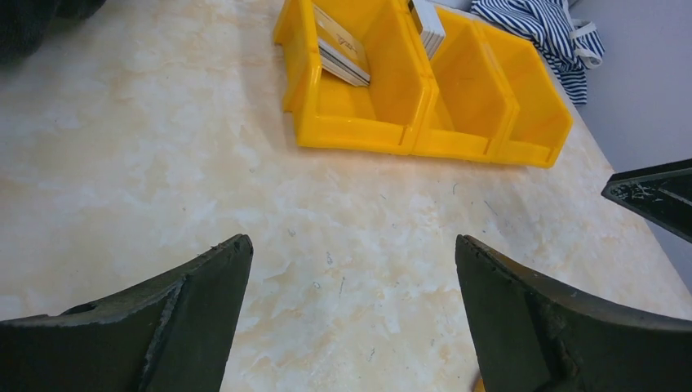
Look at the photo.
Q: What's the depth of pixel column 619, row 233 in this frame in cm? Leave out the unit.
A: 53.8
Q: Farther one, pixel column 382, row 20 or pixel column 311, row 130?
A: pixel column 382, row 20
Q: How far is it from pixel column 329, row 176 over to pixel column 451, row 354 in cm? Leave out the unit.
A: 19.3
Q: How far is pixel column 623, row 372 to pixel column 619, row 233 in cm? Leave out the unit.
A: 60.8
